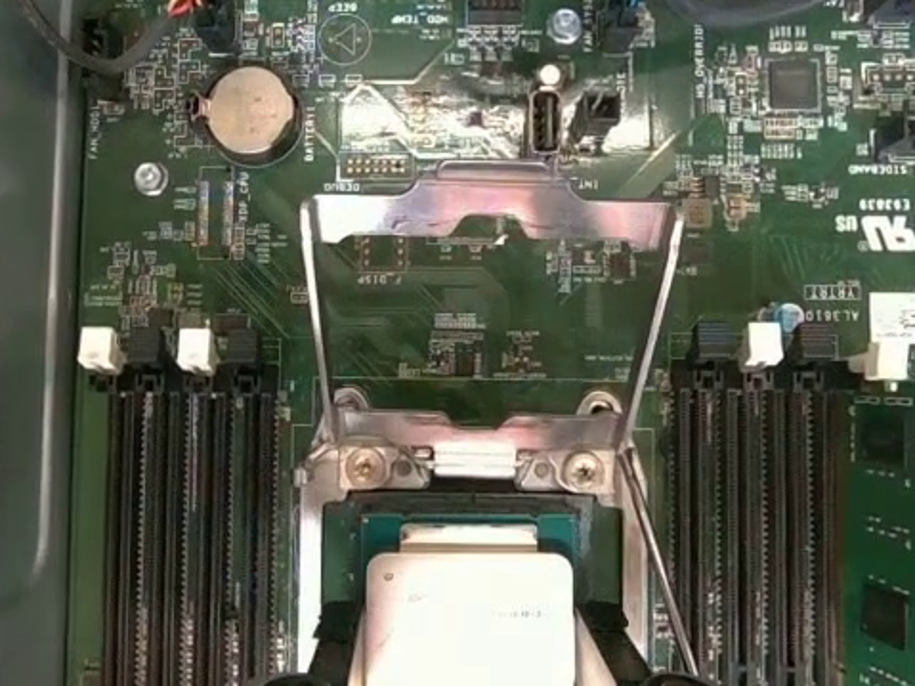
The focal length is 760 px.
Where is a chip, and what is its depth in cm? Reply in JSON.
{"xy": [793, 75], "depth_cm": 17.1}
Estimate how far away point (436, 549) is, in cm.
15.9
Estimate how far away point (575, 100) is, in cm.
17.2
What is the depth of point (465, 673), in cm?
15.5
